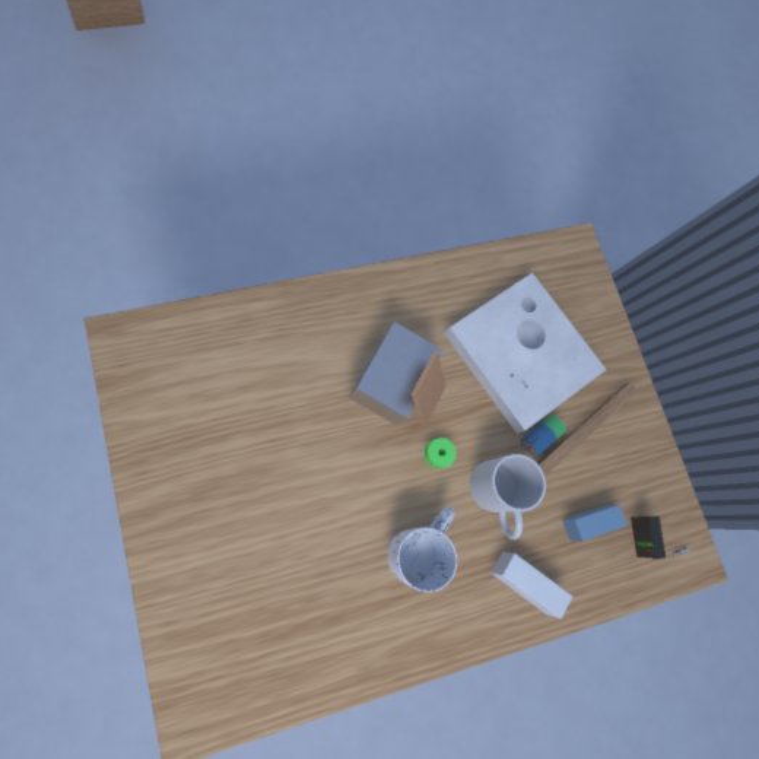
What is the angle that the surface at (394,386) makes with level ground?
approx. 0 degrees

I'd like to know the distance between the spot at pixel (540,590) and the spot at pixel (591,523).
approx. 0.124 m

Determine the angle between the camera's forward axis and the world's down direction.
approx. 18 degrees

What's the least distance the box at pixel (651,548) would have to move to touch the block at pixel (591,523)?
approx. 0.029 m

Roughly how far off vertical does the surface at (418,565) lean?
approx. 90 degrees

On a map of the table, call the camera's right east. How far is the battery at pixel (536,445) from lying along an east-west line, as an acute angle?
approx. 39 degrees

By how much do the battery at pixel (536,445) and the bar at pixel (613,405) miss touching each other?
approx. 0.010 m

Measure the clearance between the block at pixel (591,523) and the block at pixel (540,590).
approx. 0.073 m

